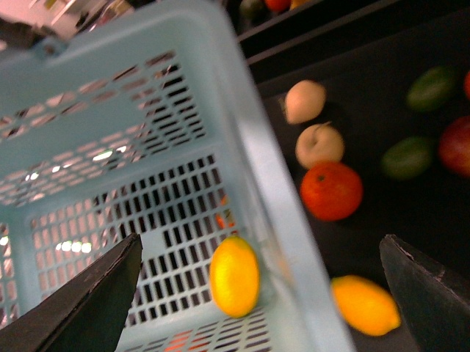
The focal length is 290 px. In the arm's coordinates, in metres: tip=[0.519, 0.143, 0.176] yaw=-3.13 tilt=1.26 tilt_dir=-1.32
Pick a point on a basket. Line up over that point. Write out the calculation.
Basket: at (271, 191)
Where the gripper would land: (337, 296)
Offset right in the image ≈ -0.015 m
Offset up in the image ≈ 0.053 m
Image right, in the arm's axes = (cos(yaw), sin(yaw)) = (cos(-3.13), sin(-3.13)) = (-1.000, -0.012)
Image up, in the arm's axes = (-sin(yaw), cos(yaw)) = (0.012, -1.000)
Move = offset right * image right + offset up * image up = -0.015 * (-1.000, -0.012) + 0.053 * (0.012, -1.000) = (0.016, -0.053) m
Goal = tip + move = (0.519, 0.143) + (0.016, -0.053) = (0.535, 0.090) m
Distance to move = sqrt(0.016^2 + (-0.053)^2) = 0.055 m
Already lined up (within 0.02 m)? 0.055 >= 0.02, so no
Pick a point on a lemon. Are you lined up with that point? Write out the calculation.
Lemon: at (235, 275)
Where the gripper would land: (337, 296)
Offset right in the image ≈ -0.134 m
Offset up in the image ≈ 0.066 m
Image right, in the arm's axes = (cos(yaw), sin(yaw)) = (cos(-3.13), sin(-3.13)) = (-1.000, -0.012)
Image up, in the arm's axes = (-sin(yaw), cos(yaw)) = (0.012, -1.000)
Move = offset right * image right + offset up * image up = -0.134 * (-1.000, -0.012) + 0.066 * (0.012, -1.000) = (0.135, -0.064) m
Goal = tip + move = (0.519, 0.143) + (0.135, -0.064) = (0.654, 0.079) m
Distance to move = sqrt(0.135^2 + (-0.064)^2) = 0.149 m
Lined up (within 0.02 m)? 0.149 >= 0.02, so no
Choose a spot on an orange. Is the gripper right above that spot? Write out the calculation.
Orange: at (330, 191)
Where the gripper would land: (337, 296)
Offset right in the image ≈ -0.051 m
Offset up in the image ≈ 0.223 m
Image right, in the arm's axes = (cos(yaw), sin(yaw)) = (cos(-3.13), sin(-3.13)) = (-1.000, -0.012)
Image up, in the arm's axes = (-sin(yaw), cos(yaw)) = (0.012, -1.000)
Move = offset right * image right + offset up * image up = -0.051 * (-1.000, -0.012) + 0.223 * (0.012, -1.000) = (0.054, -0.222) m
Goal = tip + move = (0.519, 0.143) + (0.054, -0.222) = (0.573, -0.079) m
Distance to move = sqrt(0.054^2 + (-0.222)^2) = 0.228 m
Lined up (within 0.02 m)? 0.228 >= 0.02, so no
